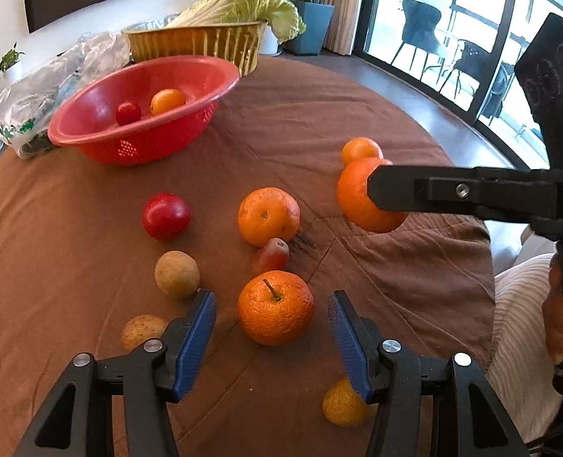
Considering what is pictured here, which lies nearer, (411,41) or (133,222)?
(133,222)

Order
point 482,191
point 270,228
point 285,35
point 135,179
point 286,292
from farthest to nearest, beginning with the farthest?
point 285,35, point 135,179, point 270,228, point 286,292, point 482,191

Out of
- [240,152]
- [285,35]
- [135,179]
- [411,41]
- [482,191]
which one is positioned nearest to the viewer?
[482,191]

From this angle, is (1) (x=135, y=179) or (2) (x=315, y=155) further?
(2) (x=315, y=155)

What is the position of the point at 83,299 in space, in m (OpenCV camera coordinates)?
(-0.126, 0.045, 0.122)

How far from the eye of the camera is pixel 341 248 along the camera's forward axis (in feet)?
0.535

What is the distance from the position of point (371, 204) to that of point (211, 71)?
0.234 meters

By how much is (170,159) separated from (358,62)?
272.5cm

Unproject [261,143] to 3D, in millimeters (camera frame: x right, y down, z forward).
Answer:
(-18, -79, 227)

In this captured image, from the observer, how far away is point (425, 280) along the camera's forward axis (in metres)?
0.153

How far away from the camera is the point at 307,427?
0.097m

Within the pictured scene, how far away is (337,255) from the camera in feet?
0.525

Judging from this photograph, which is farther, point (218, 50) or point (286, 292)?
point (218, 50)

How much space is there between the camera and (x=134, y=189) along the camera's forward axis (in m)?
0.180

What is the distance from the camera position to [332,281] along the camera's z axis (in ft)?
0.488

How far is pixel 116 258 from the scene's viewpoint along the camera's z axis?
0.143 m

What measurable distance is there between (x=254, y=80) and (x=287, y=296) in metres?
0.335

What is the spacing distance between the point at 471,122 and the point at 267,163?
233.8 centimetres

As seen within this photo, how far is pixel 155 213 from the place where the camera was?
13.9cm

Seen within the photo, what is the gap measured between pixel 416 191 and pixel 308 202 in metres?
0.103

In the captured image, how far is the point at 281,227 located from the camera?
14.4 centimetres

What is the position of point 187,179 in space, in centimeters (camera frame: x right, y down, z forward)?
(-7.5, -3.9, 19.1)

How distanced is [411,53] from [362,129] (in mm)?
2729
